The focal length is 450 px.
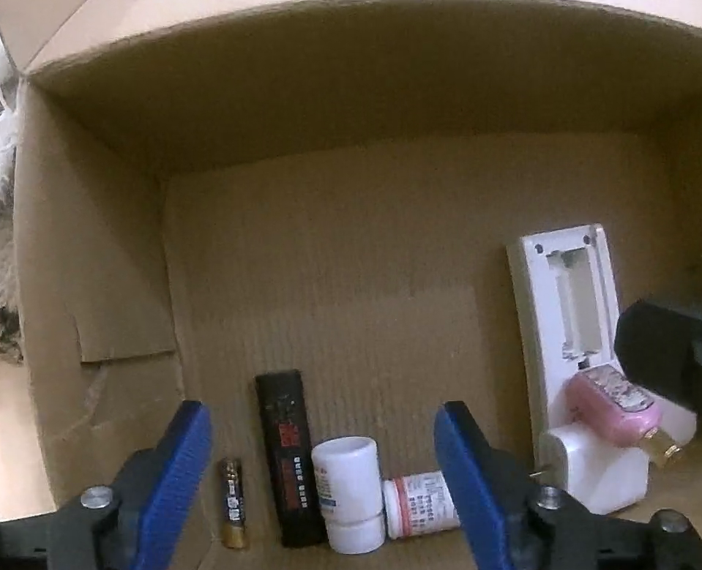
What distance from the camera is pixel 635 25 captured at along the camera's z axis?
0.345 feet

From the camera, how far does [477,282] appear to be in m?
0.20

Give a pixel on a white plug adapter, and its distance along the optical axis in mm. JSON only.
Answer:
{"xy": [599, 468], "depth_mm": 147}

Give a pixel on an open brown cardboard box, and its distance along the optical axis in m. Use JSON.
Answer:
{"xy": [94, 246], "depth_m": 0.127}

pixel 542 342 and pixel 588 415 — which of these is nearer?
pixel 588 415

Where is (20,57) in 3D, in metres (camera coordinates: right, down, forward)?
(-0.093, -0.066, 0.091)

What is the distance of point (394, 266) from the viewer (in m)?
0.20

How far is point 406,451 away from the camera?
0.617ft

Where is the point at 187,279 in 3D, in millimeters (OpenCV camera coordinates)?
(-73, -3, 193)

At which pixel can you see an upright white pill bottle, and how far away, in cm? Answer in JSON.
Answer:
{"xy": [345, 490], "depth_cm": 16.5}

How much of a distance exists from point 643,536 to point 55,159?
0.17 metres

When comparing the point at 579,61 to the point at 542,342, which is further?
the point at 542,342

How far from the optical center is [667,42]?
0.11m

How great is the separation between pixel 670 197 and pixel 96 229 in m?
0.28

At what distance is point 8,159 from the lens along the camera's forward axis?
0.16 meters

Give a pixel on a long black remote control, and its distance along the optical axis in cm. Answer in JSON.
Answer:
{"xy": [288, 465], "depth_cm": 17.8}

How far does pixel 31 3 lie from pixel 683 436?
1.094 ft

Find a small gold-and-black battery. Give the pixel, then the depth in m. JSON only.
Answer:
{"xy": [233, 502], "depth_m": 0.178}

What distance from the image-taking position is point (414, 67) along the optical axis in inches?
5.22

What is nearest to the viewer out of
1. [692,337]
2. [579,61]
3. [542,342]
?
[692,337]

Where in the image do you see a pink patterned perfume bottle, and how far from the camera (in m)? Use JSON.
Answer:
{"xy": [613, 415], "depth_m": 0.141}

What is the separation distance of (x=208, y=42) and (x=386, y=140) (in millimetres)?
111

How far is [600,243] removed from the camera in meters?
0.18
